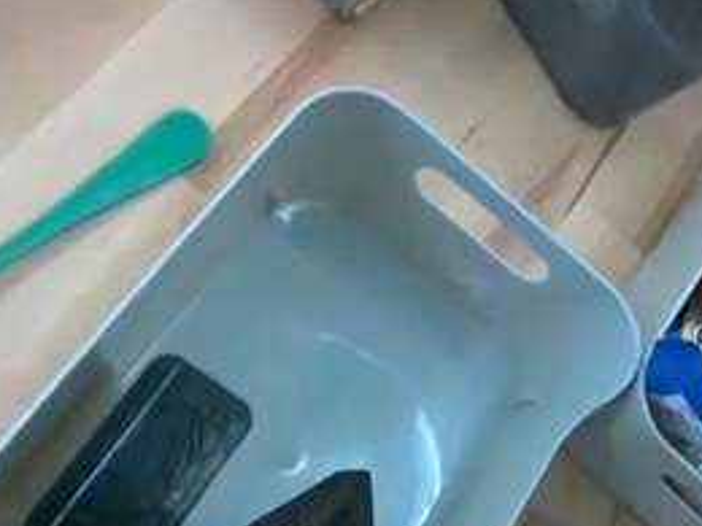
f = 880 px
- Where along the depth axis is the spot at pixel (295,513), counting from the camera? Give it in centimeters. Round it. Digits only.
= 9
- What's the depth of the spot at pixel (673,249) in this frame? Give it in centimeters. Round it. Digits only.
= 36
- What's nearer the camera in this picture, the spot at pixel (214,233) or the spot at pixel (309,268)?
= spot at pixel (214,233)
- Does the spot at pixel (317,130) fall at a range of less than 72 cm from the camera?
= Yep.
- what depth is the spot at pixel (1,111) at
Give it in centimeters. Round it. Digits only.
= 33
